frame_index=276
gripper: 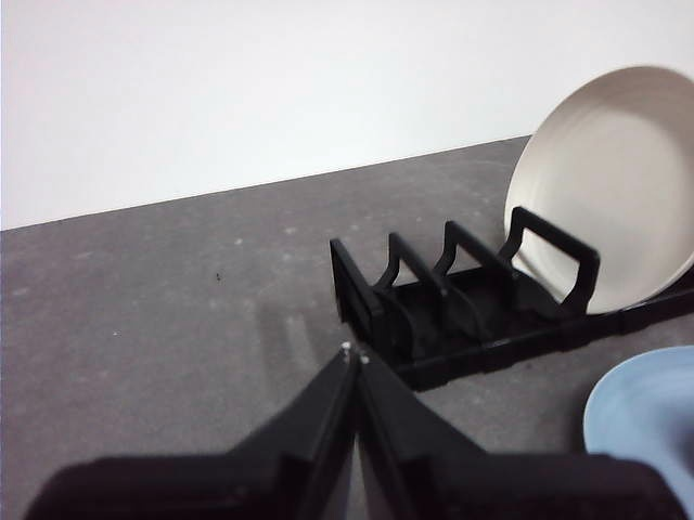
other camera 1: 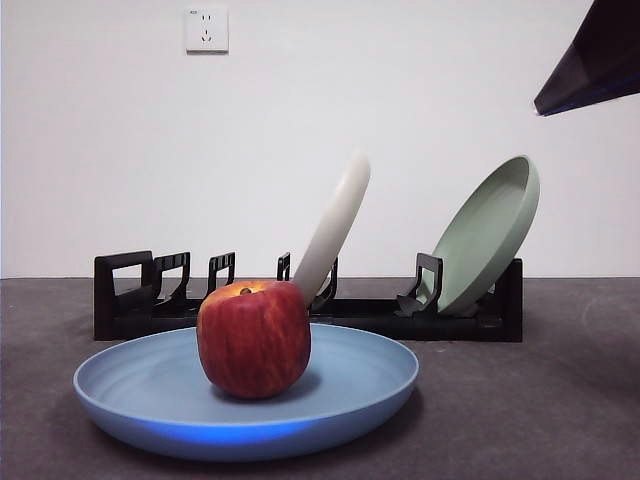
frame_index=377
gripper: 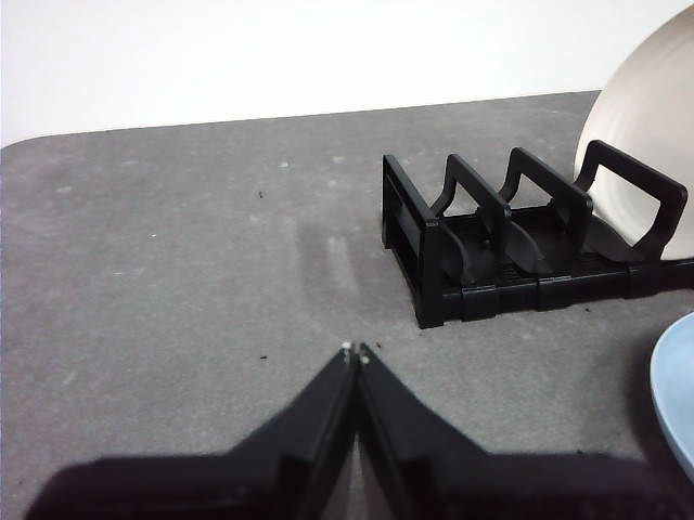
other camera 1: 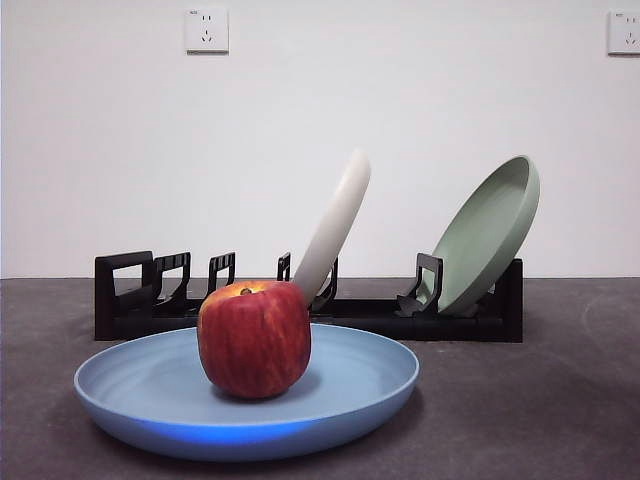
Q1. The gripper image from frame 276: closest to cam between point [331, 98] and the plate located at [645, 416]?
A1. The plate located at [645, 416].

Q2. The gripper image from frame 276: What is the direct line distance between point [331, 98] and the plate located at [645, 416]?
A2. About 610 millimeters.

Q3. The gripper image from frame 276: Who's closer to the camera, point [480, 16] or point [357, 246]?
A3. Point [357, 246].

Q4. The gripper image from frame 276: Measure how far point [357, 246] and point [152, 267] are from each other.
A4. About 235 millimeters.

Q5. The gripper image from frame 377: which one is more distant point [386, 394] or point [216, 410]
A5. Point [216, 410].

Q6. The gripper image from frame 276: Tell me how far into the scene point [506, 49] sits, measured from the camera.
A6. About 799 millimeters.

